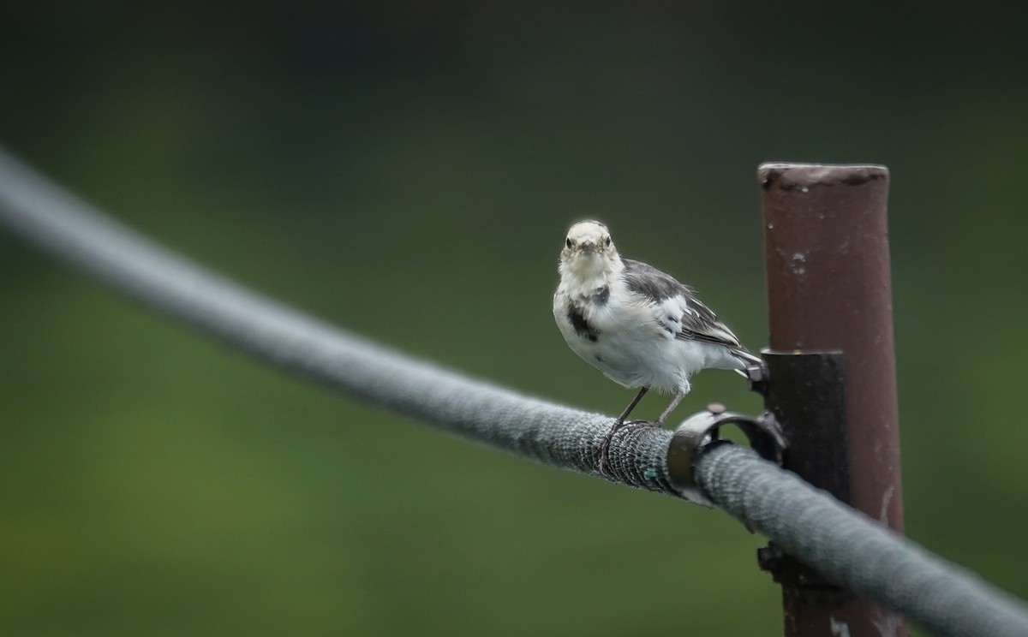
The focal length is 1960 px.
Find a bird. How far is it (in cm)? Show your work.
Pixel: (637, 322)
Endpoints: (561, 256), (746, 375)
Size in pixels = √((746 - 561)² + (375 - 256)²) = 220 px
Physical size ≈ 11.5 cm
Depth = focal length × physical size / size in pixels = 1960 × 11.5 / 220 = 102.5 cm
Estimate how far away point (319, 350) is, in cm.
104.4
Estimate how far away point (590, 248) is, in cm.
102.4
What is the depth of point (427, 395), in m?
0.922
